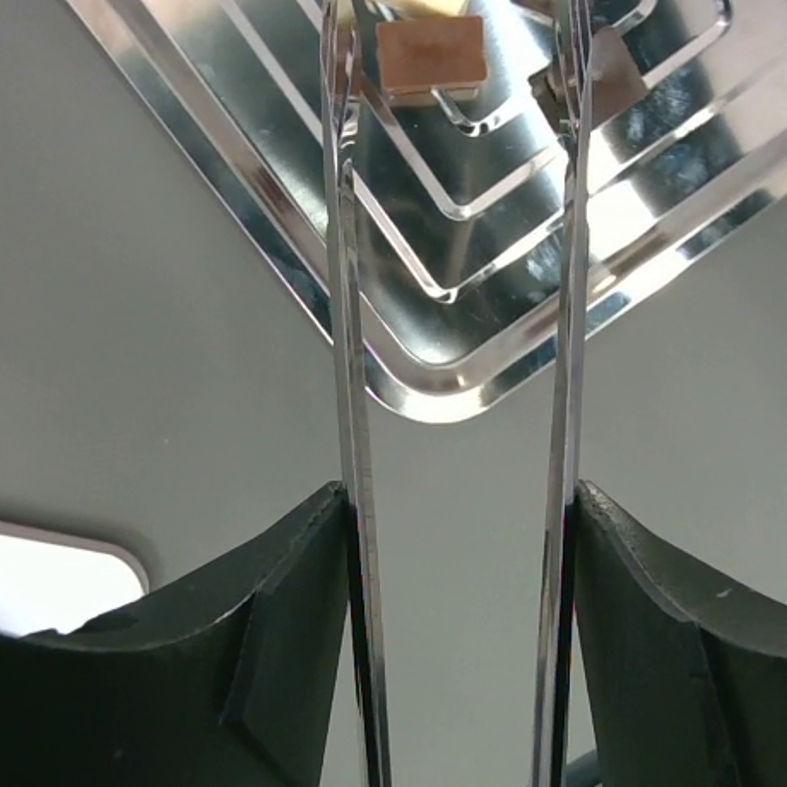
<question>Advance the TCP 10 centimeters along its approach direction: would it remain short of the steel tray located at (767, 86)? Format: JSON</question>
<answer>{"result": true}</answer>
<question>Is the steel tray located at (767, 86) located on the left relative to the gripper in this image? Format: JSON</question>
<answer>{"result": false}</answer>
